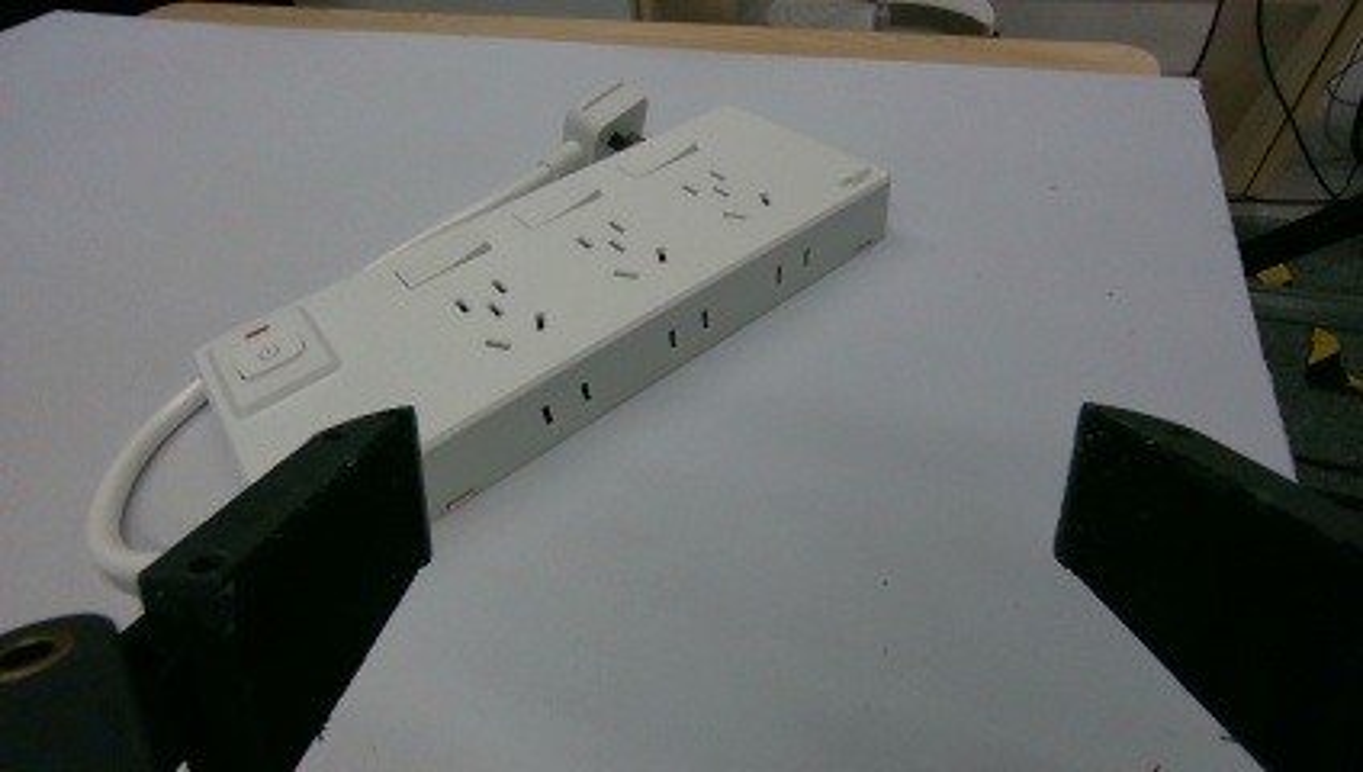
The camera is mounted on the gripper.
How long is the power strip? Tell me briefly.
At full length, the power strip measures close to 8.2 inches.
